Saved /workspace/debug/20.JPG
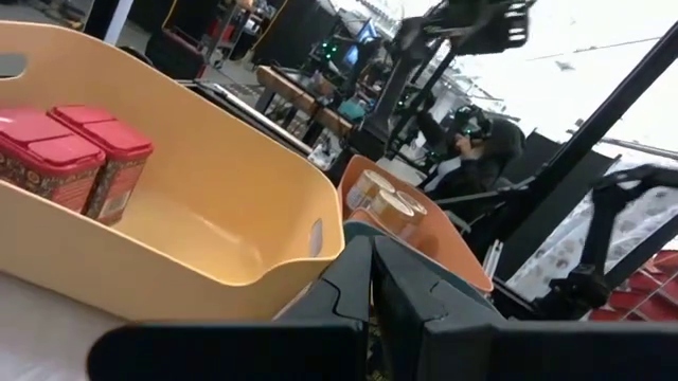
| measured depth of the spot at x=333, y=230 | 284 mm |
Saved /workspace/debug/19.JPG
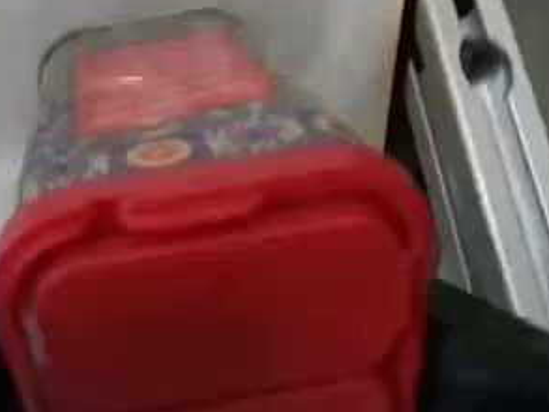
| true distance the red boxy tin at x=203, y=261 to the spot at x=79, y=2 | 90 mm |
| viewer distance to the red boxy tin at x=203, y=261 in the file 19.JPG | 63 mm |
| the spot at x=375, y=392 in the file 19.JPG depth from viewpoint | 78 mm |
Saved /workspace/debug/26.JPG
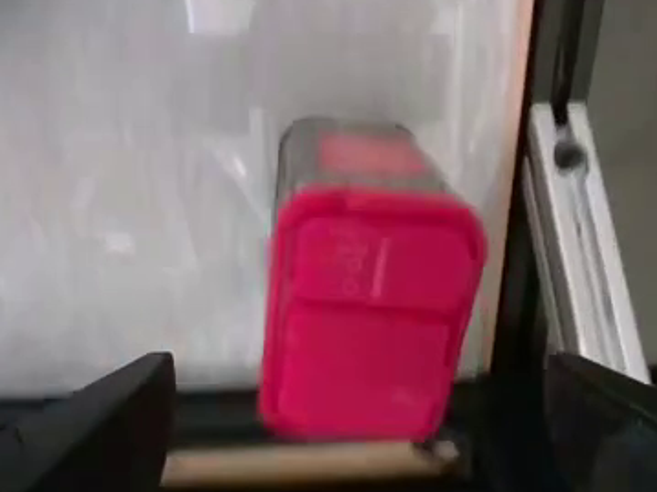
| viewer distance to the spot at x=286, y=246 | 137 mm |
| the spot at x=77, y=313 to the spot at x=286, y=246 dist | 133 mm |
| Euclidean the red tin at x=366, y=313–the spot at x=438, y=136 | 95 mm |
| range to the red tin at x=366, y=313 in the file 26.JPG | 143 mm |
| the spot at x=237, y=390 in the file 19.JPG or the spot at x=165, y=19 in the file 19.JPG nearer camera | The spot at x=237, y=390 in the file 19.JPG |
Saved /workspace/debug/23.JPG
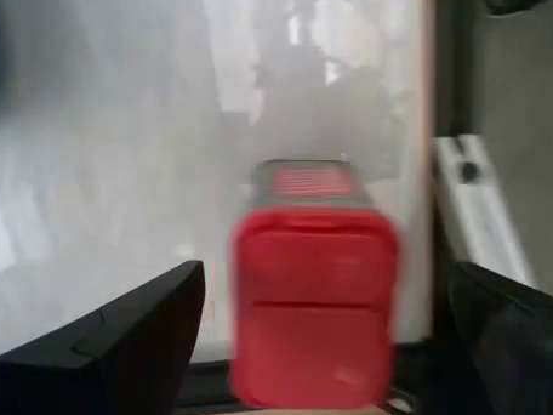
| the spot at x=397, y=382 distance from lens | 206 mm |
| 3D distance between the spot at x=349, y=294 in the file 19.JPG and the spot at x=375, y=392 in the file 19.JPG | 15 mm |
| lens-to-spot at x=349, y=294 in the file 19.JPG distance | 70 mm |
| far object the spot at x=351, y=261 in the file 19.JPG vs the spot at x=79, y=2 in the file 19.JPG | The spot at x=79, y=2 in the file 19.JPG |
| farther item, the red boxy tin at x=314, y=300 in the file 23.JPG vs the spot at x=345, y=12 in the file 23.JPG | The spot at x=345, y=12 in the file 23.JPG |
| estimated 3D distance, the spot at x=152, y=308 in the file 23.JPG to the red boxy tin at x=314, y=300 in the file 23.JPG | 53 mm |
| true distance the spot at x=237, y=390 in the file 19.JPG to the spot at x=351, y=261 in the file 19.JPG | 20 mm |
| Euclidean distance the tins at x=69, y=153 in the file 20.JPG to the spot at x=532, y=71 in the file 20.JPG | 4230 mm |
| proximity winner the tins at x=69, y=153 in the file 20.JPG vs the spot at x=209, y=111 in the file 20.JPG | The tins at x=69, y=153 in the file 20.JPG |
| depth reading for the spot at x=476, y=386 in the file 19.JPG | 77 mm |
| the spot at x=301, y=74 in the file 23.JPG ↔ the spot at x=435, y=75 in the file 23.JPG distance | 62 mm |
